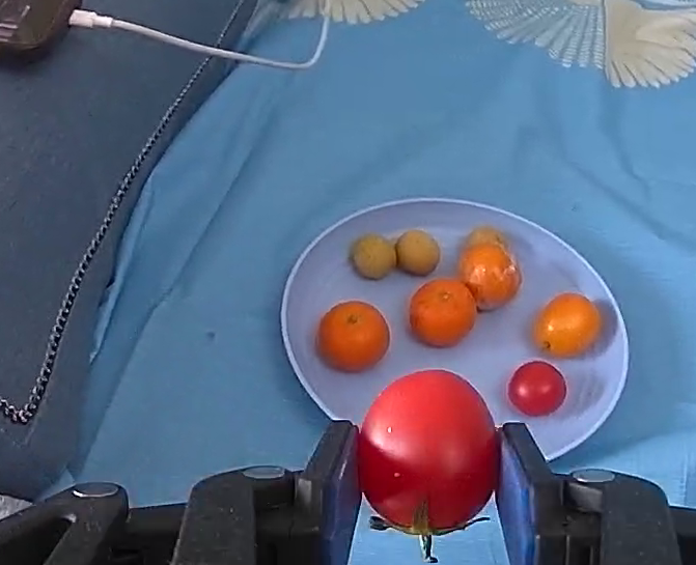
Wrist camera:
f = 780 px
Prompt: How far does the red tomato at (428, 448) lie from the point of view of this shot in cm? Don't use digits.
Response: Thirteen centimetres.

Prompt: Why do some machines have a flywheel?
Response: A flywheel stores rotational energy and helps keep a machine's speed steady.

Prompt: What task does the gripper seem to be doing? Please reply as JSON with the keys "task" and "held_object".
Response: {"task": "picking up or placing a tomato near a plate of fruit", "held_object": "red tomato"}

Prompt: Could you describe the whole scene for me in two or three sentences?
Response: A black gripper holds a red tomato with its green stem pointing toward the bottom of the picture, above or near a pale plate of small round fruits in orange, brownish yellow and red. The plate rests on a blue cloth decorated with pale bird-like or fan-like shapes. At the left there is a dark surface with a zipper-like or chain-like edge, and a white cable plugged into a dark device.

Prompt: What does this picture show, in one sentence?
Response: It shows a black gripper holding a red tomato by a pale plate of small round fruits on a blue cloth.

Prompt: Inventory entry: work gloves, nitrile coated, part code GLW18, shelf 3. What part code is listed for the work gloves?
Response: The part code listed for the work gloves is GLW18.

